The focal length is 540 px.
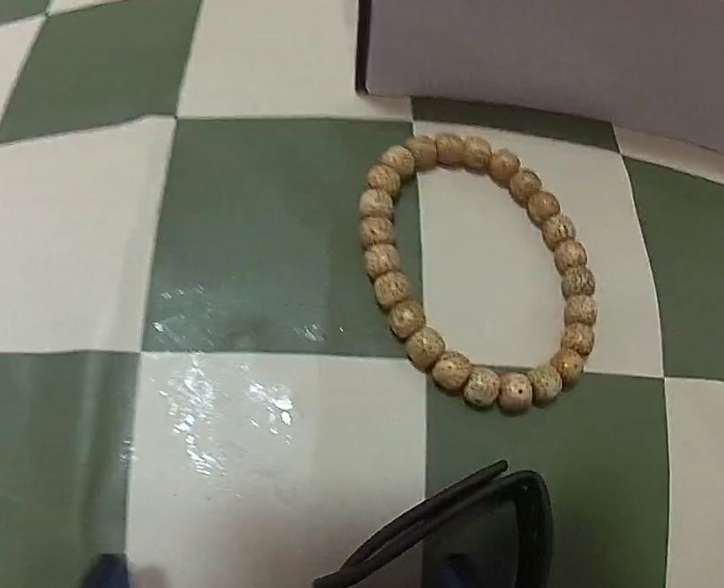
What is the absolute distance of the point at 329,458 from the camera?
0.13m

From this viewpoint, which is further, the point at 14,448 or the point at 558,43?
the point at 558,43

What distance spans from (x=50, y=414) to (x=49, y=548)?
1.48 inches

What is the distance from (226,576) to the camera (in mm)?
117

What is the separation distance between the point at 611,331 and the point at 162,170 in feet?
0.47

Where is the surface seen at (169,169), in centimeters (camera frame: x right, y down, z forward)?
(-5.8, -4.1, 16.0)

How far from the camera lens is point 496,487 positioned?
123 mm

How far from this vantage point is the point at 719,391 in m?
0.15

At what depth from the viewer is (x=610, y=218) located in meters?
0.17

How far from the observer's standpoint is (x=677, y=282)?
160mm

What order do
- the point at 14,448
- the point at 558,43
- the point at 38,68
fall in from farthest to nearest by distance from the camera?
the point at 38,68
the point at 558,43
the point at 14,448

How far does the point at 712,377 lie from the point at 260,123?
16.6 centimetres

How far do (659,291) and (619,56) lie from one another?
77mm

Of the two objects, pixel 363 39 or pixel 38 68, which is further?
pixel 38 68

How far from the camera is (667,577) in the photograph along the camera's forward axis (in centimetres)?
12.4

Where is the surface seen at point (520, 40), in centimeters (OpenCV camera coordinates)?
(5.1, -8.1, 15.1)

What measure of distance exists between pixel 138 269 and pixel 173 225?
0.66 inches

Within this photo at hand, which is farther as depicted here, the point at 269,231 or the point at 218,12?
the point at 218,12

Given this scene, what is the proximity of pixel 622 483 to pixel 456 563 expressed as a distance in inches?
2.38

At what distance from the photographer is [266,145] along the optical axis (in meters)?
0.17

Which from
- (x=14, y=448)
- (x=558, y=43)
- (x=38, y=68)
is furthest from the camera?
(x=38, y=68)

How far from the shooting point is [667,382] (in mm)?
146

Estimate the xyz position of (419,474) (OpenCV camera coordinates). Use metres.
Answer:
(0.015, 0.045, 0.130)
